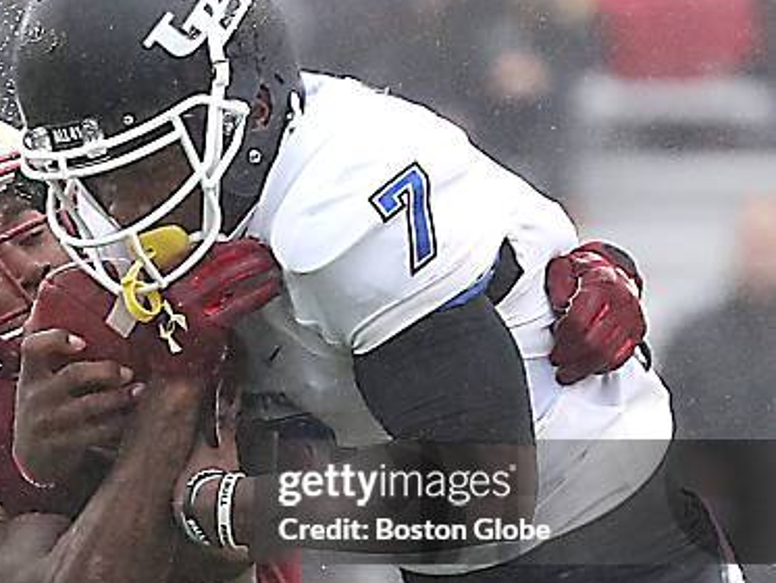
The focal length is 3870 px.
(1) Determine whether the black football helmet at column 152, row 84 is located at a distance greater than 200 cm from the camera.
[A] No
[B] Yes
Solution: [B]
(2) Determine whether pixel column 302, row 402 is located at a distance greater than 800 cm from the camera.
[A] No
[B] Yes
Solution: [A]
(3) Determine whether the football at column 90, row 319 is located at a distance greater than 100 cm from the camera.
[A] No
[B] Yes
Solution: [B]
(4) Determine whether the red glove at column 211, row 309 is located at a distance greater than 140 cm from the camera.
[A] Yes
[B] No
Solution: [A]
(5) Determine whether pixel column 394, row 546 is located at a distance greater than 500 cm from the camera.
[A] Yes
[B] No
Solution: [B]
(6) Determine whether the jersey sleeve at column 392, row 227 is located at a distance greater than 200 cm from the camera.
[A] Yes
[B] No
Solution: [A]
